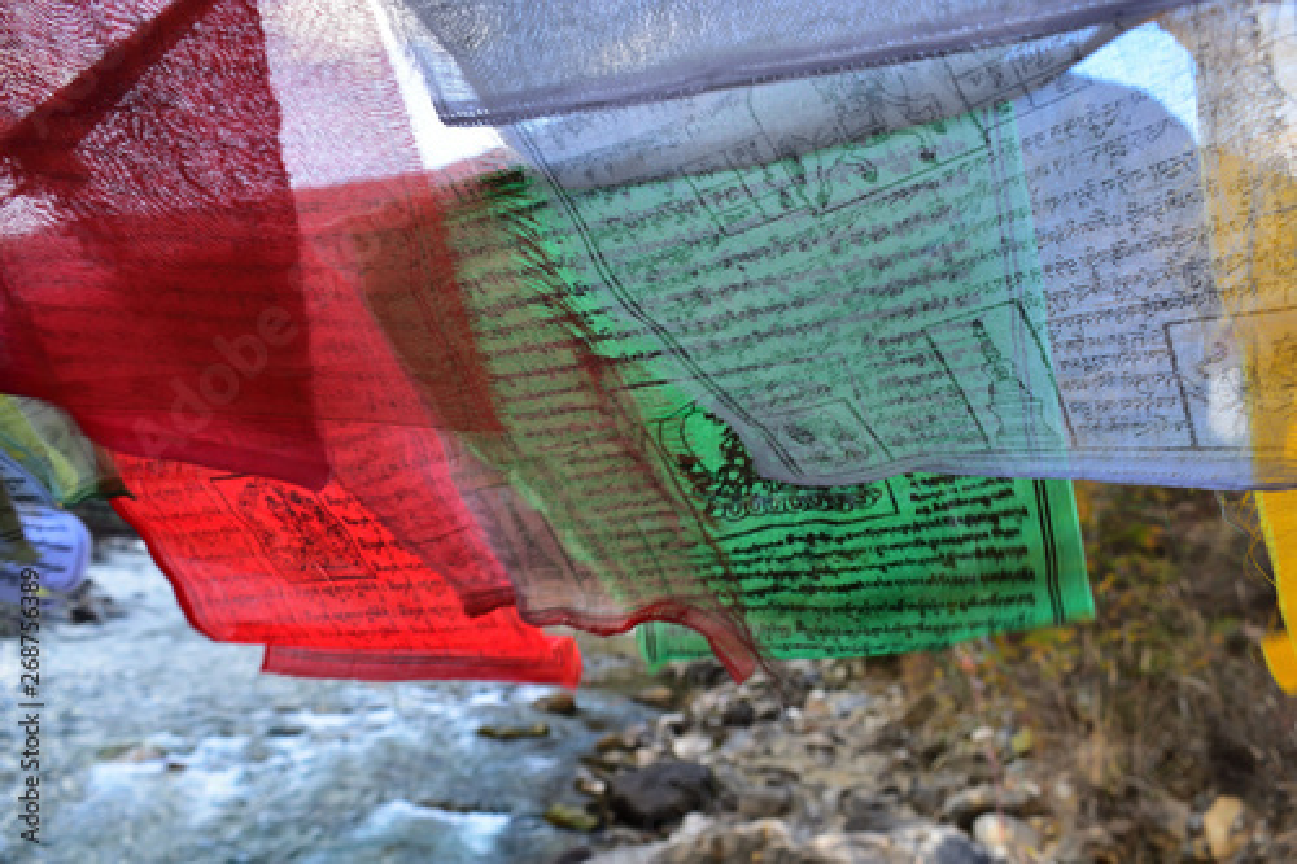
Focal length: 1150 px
the spot at pixel (875, 177)–the river rock near (660, 792) distance = 3.83 metres
the river rock near (660, 792) or the spot at pixel (875, 177) in front = the spot at pixel (875, 177)
the spot at pixel (631, 19) depth value = 1.32 metres
camera depth of the spot at pixel (304, 175) = 1.52 metres
range to the spot at pixel (463, 232) = 1.52 metres
